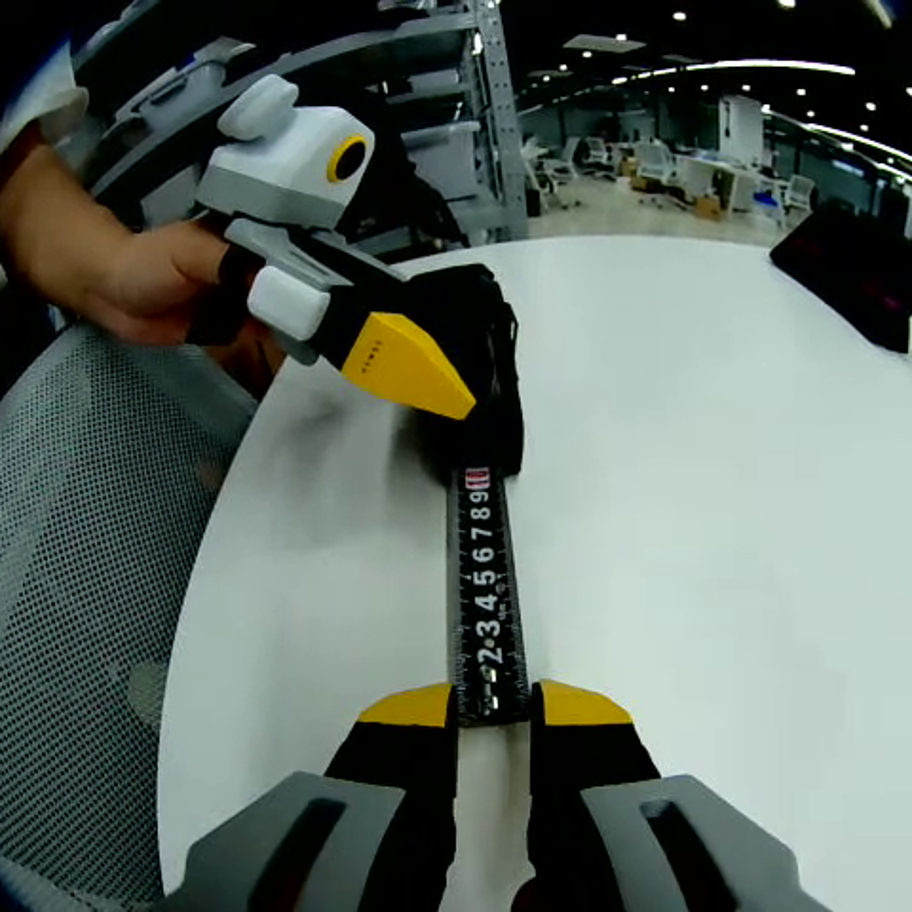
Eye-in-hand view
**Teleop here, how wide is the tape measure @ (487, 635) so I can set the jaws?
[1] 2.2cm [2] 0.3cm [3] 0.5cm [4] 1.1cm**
1

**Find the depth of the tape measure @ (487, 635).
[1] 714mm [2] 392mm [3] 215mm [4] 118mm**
4

